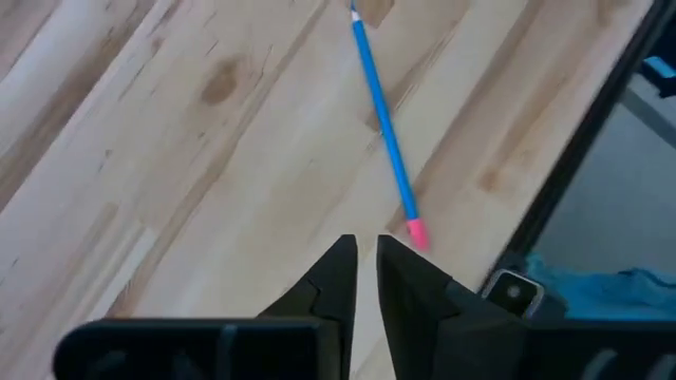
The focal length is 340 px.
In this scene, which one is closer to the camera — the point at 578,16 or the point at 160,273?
the point at 160,273

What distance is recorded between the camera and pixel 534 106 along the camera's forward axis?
27.7cm

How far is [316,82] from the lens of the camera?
0.811 ft

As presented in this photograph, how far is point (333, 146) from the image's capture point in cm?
25.1

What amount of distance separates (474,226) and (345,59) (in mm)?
163

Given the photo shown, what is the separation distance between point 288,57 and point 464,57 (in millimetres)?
135

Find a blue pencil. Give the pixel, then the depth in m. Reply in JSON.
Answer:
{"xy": [382, 120], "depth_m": 0.252}

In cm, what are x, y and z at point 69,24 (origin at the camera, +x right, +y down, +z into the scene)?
(-17.6, -10.9, 22.0)

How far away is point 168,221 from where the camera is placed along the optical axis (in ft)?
0.767

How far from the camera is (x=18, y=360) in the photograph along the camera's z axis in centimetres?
22.1

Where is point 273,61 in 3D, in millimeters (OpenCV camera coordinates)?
(-48, -93, 242)

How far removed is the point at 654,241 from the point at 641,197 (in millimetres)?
178

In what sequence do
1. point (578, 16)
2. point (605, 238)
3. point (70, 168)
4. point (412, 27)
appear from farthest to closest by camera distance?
point (605, 238)
point (578, 16)
point (412, 27)
point (70, 168)

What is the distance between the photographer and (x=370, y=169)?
0.256 m

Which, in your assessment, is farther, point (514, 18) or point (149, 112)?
point (514, 18)

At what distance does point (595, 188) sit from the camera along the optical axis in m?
1.264

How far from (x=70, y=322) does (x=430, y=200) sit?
0.870 feet

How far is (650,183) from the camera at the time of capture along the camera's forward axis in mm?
1308
